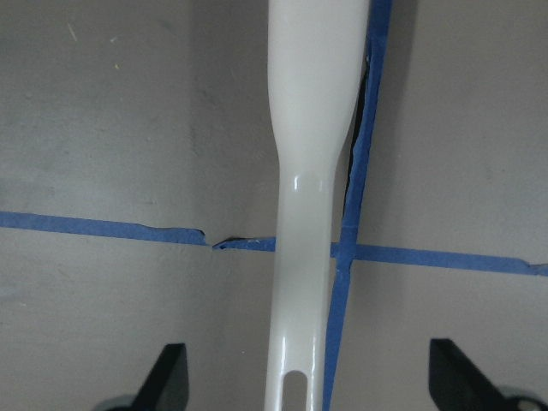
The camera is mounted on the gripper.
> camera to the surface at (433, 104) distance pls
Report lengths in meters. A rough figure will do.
0.21 meters, roughly.
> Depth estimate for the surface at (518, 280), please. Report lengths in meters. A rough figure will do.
0.24 meters.
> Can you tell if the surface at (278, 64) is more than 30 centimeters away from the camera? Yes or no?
No.
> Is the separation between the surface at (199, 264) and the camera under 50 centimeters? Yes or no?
Yes.
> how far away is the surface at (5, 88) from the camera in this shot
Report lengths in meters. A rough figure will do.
About 0.21 meters.
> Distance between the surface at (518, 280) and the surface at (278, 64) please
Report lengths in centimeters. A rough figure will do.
It's about 19 centimeters.
